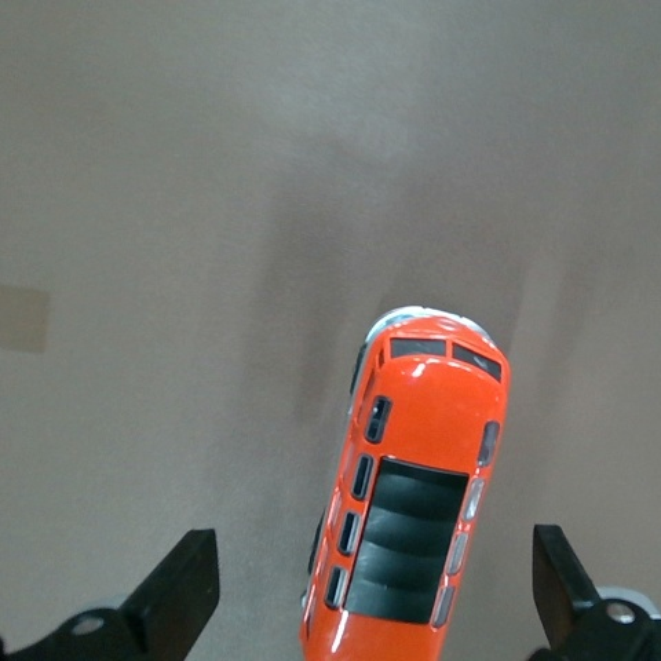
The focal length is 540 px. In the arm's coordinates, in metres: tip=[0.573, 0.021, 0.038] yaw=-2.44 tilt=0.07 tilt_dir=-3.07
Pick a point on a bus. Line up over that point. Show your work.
Bus: pixel (415, 496)
Spot straight below the gripper: (378, 538)
Gap right in the picture: about 0.011 m
Gap up in the picture: about 0.016 m
Picture right, in the arm's axes = (cos(yaw), sin(yaw)) = (cos(-2.44), sin(-2.44)) = (-0.764, -0.645)
Picture up, in the arm's axes = (-sin(yaw), cos(yaw)) = (0.645, -0.764)
Move = gap right * picture right + gap up * picture up = 0.011 * (-0.764, -0.645) + 0.016 * (0.645, -0.764) = (0.002, -0.019) m
Goal = tip + move = (0.573, 0.021) + (0.002, -0.019) = (0.575, 0.002) m
Distance to move = sqrt(0.002^2 + (-0.019)^2) = 0.019 m
Lined up before moving (within 0.02 m)? 0.019 < 0.02, so yes
